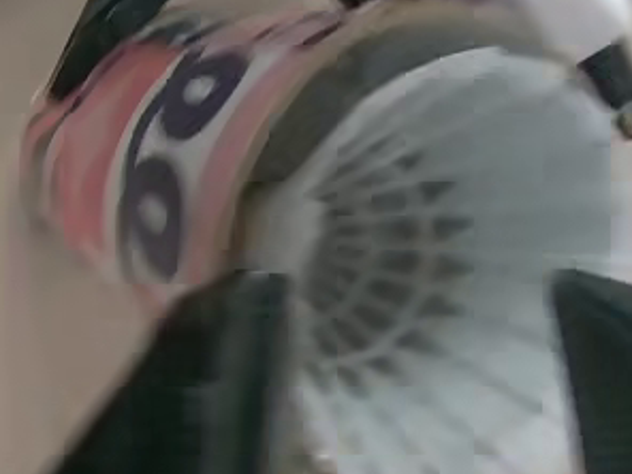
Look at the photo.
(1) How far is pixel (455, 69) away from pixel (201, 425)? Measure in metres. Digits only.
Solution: 0.067
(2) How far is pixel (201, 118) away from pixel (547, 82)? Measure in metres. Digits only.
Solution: 0.051
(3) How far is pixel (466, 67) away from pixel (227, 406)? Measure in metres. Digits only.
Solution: 0.064
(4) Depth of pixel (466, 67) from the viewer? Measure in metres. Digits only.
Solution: 0.114
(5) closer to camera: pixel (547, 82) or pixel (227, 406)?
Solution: pixel (227, 406)
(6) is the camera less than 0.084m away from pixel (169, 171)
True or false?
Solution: False
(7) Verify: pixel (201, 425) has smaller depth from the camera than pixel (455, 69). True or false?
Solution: True
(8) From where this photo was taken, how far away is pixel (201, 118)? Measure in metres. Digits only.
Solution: 0.123
